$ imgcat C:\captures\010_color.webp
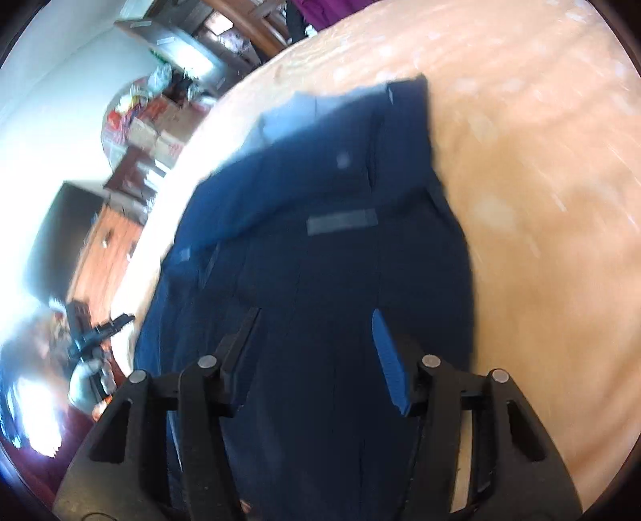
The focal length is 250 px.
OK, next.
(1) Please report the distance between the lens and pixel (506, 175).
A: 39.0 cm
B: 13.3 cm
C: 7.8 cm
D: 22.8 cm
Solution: B
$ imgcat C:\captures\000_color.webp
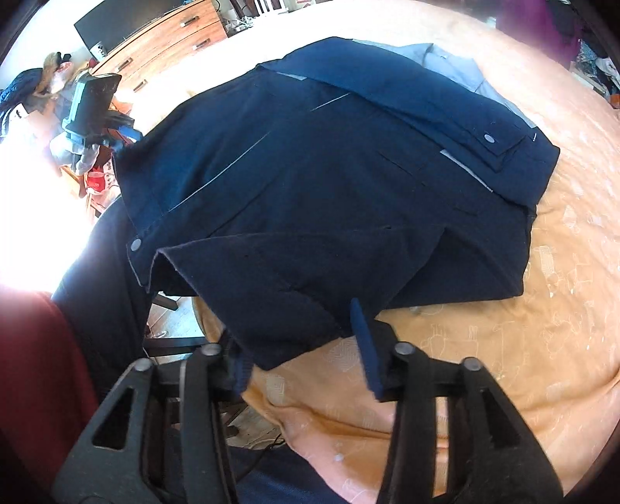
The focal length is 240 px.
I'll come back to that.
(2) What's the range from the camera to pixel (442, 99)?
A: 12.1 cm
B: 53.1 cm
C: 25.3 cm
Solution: C
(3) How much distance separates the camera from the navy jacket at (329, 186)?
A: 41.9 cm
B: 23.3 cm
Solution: B
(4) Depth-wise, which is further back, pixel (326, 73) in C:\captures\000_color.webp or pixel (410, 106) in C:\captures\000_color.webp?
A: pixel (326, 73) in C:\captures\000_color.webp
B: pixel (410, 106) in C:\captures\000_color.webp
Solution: A
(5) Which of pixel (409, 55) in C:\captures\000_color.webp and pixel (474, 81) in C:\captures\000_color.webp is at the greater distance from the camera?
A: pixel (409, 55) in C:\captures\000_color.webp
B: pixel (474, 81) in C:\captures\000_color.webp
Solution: A
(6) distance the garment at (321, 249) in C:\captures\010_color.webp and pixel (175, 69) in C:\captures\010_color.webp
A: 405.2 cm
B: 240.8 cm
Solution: B
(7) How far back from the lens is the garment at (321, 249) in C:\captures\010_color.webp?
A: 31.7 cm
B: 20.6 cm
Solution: B
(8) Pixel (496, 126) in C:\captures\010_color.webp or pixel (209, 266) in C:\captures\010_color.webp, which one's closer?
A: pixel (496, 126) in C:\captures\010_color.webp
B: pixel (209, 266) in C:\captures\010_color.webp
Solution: A
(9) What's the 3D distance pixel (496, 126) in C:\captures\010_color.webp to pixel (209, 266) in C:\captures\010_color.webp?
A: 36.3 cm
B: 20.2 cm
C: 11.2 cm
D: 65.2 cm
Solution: A
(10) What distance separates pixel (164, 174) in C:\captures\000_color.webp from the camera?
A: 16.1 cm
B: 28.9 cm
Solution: B
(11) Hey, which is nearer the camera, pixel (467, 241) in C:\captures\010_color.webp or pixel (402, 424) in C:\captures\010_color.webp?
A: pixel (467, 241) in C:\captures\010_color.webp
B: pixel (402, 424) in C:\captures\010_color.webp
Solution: B
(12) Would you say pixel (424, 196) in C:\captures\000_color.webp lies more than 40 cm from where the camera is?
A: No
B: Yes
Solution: A
